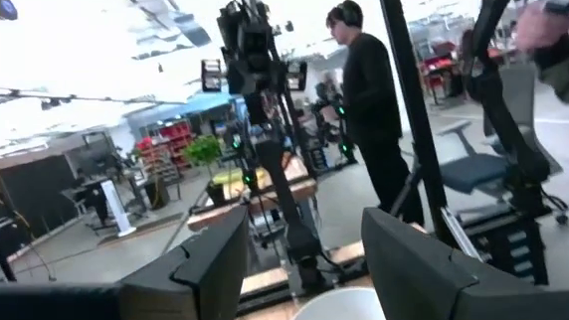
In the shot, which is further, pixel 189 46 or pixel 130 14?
pixel 189 46

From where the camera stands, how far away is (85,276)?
4148 millimetres

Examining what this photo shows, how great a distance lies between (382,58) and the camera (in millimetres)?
1901

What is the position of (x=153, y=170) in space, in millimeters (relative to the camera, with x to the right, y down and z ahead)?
(-2351, 191, 5758)

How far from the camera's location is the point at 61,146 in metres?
5.311

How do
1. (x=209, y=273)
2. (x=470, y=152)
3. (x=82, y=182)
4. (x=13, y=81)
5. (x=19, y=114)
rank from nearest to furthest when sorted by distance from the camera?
(x=209, y=273)
(x=470, y=152)
(x=13, y=81)
(x=19, y=114)
(x=82, y=182)

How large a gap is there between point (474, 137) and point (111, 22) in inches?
185.70

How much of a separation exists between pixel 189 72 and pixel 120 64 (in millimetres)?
1073

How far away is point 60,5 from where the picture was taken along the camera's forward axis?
3803mm

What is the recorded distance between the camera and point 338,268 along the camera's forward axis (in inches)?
33.28

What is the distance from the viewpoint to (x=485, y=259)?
82.5 cm

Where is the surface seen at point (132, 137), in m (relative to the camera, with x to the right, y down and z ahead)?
(-2.656, -0.388, 5.609)

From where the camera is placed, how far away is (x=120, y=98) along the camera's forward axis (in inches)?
210.88

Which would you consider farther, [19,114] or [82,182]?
[82,182]

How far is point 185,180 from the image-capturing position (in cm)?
594.5

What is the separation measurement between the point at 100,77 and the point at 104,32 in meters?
0.934

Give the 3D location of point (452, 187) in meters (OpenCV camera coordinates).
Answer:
(1.159, 0.191, 2.225)

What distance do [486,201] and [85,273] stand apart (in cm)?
477.1

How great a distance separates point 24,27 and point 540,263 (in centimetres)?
509.9

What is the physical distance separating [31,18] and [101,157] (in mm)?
2408

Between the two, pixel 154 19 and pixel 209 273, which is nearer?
pixel 209 273

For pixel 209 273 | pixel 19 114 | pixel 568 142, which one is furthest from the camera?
pixel 19 114

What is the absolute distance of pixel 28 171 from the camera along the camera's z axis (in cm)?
490.9
